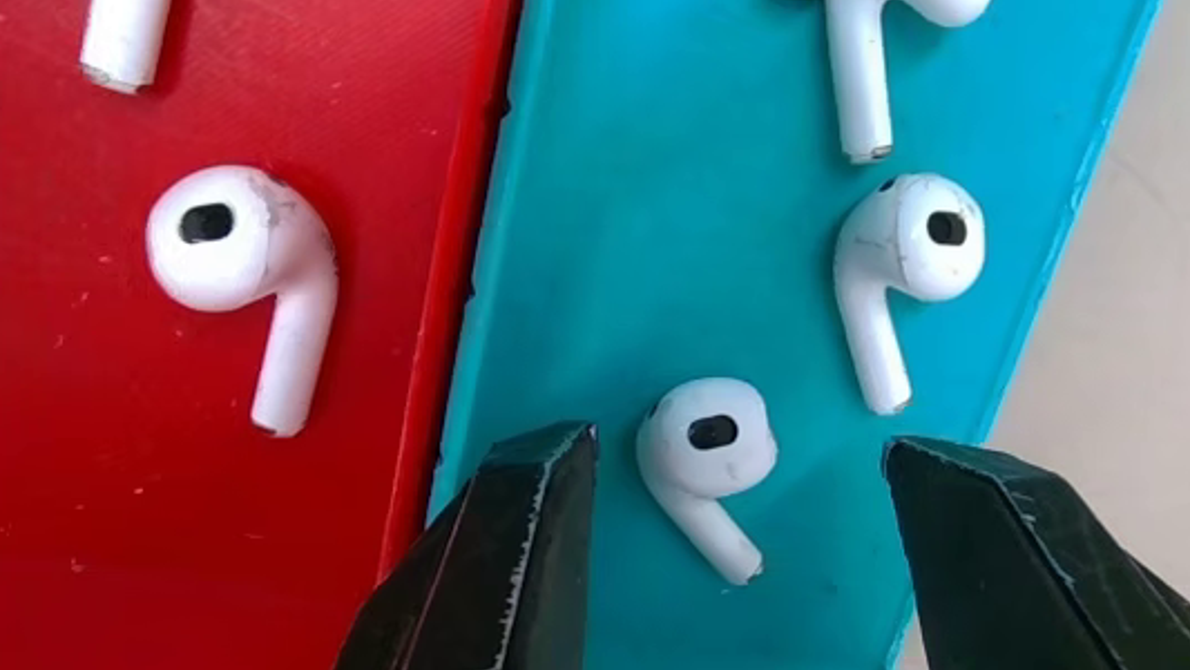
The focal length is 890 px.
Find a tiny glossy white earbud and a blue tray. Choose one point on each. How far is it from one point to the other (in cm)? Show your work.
Tiny glossy white earbud: pixel (235, 237), depth ≈ 9.0 cm
Blue tray: pixel (673, 184), depth ≈ 10.7 cm
Offset across the image ≈ 4.6 cm
Depth offset = 10.7 − 9.0 = 1.7 cm
Total distance = √(offset across the image² + depth offset²) = √(4.6² + 1.7²) = 4.9 cm
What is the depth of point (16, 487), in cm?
10.5
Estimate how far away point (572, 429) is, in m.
0.096
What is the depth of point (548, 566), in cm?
7.0
